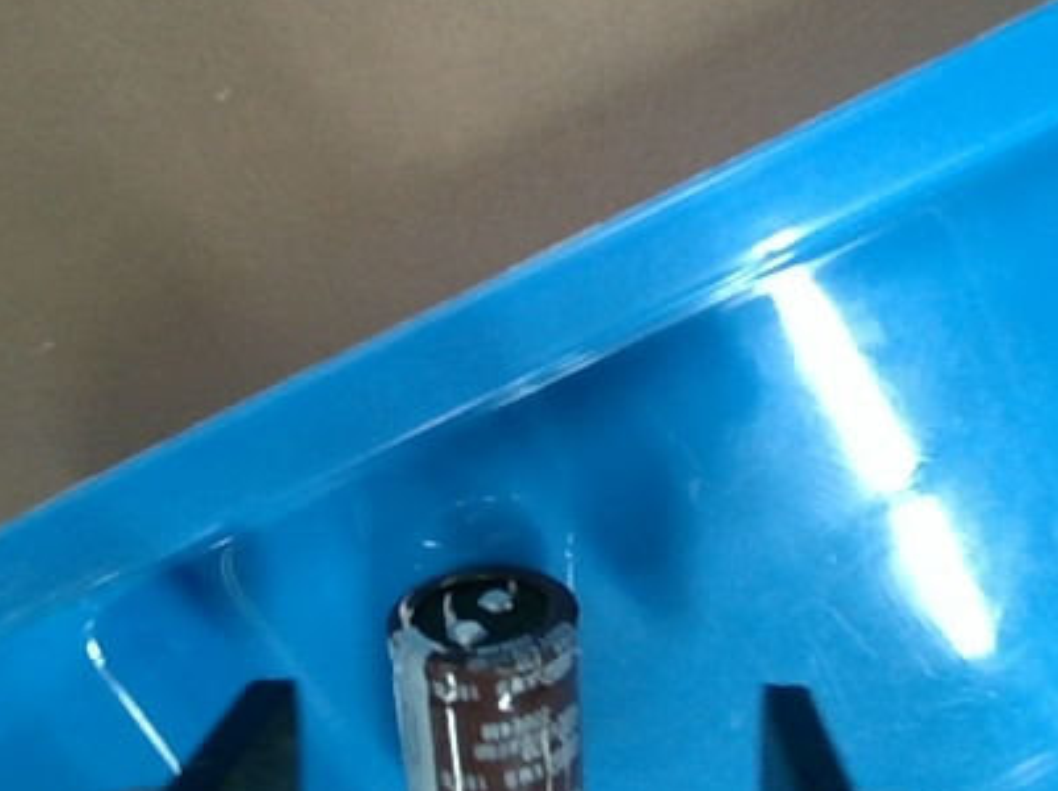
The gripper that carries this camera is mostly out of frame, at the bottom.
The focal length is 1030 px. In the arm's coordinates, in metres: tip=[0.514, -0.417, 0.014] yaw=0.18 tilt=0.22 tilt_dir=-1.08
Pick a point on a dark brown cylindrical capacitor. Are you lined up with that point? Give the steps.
Dark brown cylindrical capacitor: at (481, 639)
Going straight down, the gripper lands at: (527, 761)
Error right in the picture ≈ -0.007 m
Error up in the picture ≈ 0.025 m
Picture right, in the arm's axes = (cos(yaw), sin(yaw)) = (cos(0.18), sin(0.18)) = (0.984, 0.179)
Picture up, in the arm's axes = (-sin(yaw), cos(yaw)) = (-0.179, 0.984)
Move = error right * picture right + error up * picture up = -0.007 * (0.984, 0.179) + 0.025 * (-0.179, 0.984) = (-0.011, 0.023) m
Goal = tip + move = (0.514, -0.417) + (-0.011, 0.023) = (0.503, -0.394) m
Length of the move = sqrt((-0.011)^2 + 0.023^2) = 0.025 m
Lined up (within 0.02 m)? 0.025 >= 0.02, so no
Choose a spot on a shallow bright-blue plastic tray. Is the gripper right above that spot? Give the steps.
Shallow bright-blue plastic tray: at (990, 415)
Going straight down, the gripper lands at: (527, 761)
Error right in the picture ≈ 0.078 m
Error up in the picture ≈ 0.050 m
Picture right, in the arm's axes = (cos(yaw), sin(yaw)) = (cos(0.18), sin(0.18)) = (0.984, 0.179)
Picture up, in the arm's axes = (-sin(yaw), cos(yaw)) = (-0.179, 0.984)
Move = error right * picture right + error up * picture up = 0.078 * (0.984, 0.179) + 0.050 * (-0.179, 0.984) = (0.068, 0.063) m
Goal = tip + move = (0.514, -0.417) + (0.068, 0.063) = (0.582, -0.354) m
Length of the move = sqrt(0.068^2 + 0.063^2) = 0.093 m
Lined up (within 0.02 m)? 0.093 >= 0.02, so no
